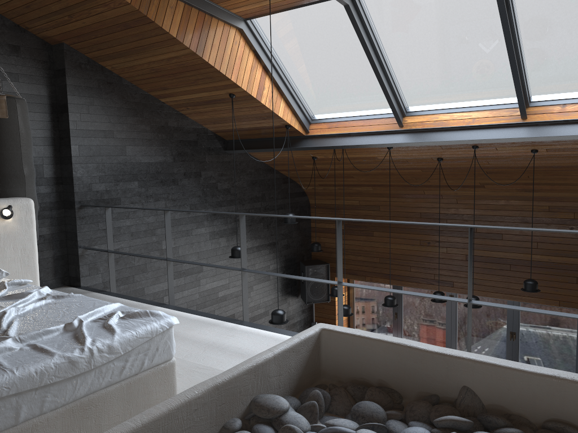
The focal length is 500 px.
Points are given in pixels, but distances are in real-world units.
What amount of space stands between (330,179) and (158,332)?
6277mm

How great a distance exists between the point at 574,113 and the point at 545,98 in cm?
31

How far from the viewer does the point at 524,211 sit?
7.09 metres

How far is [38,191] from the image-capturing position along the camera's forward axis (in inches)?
209

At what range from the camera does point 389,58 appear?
5275 millimetres

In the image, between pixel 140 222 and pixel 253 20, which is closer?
pixel 253 20

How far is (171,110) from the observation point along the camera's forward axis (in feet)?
21.2

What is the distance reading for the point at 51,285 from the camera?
5463 millimetres

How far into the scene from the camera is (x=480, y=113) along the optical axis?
5.30m

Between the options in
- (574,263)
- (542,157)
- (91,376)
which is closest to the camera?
(91,376)

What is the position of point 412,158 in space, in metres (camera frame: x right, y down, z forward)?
(1.63, -0.75, 6.57)

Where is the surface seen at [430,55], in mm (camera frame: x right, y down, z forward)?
(1427, -1616, 5051)

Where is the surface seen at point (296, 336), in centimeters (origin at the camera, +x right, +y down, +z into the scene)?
(3, 52, 214)

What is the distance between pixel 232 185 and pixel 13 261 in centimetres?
410

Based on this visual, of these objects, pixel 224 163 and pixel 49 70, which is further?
pixel 224 163

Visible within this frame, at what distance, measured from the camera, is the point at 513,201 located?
7.09 m

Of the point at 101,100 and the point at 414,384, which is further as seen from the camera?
the point at 101,100

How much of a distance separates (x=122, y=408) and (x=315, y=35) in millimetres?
4400

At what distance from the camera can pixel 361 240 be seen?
867 cm

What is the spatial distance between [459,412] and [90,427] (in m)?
1.41

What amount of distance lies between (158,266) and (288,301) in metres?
3.02

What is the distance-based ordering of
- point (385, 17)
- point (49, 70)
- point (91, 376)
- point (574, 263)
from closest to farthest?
point (91, 376), point (385, 17), point (49, 70), point (574, 263)

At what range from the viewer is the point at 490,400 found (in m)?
1.83
